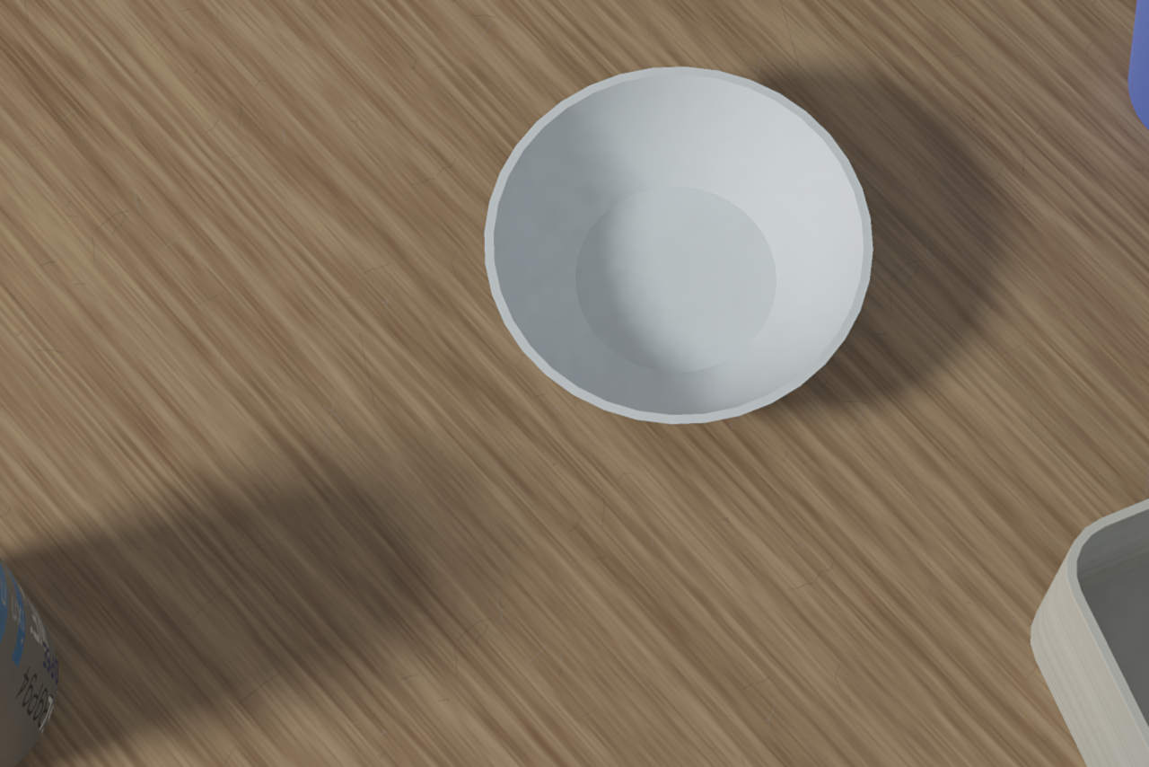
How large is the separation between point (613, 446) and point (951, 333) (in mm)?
120

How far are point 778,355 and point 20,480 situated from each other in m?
0.254

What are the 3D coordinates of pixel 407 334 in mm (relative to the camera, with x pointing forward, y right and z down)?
(947, -56, -16)

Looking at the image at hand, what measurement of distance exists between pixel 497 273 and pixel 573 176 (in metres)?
0.054

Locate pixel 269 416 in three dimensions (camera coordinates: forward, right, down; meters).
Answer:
(0.937, -0.101, 0.011)

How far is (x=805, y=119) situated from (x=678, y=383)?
97mm

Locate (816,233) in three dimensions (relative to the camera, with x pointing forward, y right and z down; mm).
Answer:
(941, 81, -50)

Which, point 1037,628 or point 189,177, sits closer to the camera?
point 1037,628

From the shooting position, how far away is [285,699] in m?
0.903

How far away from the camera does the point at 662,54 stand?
38.69 inches

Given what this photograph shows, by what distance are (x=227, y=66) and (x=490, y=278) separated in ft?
0.454

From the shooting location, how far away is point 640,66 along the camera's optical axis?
0.981m

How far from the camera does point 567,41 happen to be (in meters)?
0.985

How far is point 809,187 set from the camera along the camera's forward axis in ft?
3.092

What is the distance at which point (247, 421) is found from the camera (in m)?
0.936

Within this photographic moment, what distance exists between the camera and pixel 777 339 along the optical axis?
0.935 meters

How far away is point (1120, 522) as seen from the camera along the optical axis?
84.5 cm

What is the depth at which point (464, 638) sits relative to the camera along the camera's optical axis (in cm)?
91.0

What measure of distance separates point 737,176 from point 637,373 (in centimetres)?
7.8
